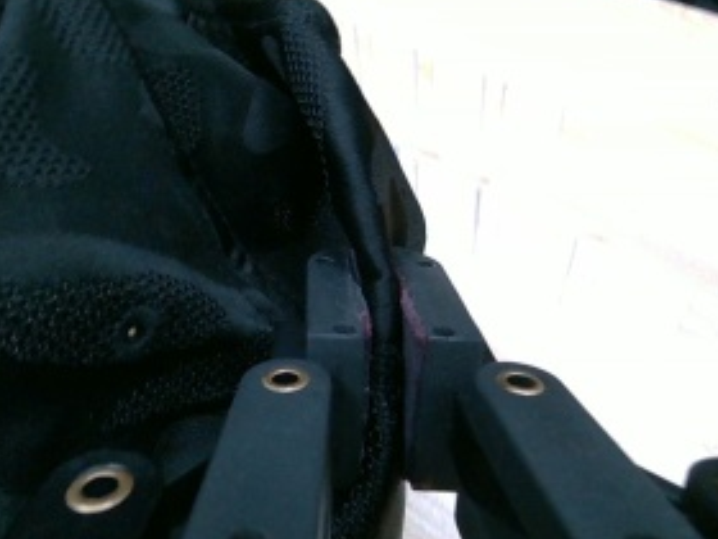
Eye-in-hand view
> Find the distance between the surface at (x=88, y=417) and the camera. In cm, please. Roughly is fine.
8 centimeters
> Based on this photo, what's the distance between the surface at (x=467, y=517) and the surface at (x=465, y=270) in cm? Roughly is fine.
20 centimeters
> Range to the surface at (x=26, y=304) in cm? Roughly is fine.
8 centimeters
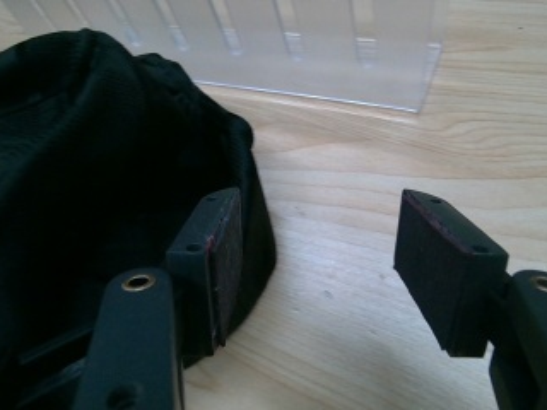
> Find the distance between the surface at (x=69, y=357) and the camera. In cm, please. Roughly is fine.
7 centimeters
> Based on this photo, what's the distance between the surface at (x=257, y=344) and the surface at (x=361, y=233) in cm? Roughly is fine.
7 centimeters
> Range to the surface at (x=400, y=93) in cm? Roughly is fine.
20 centimeters
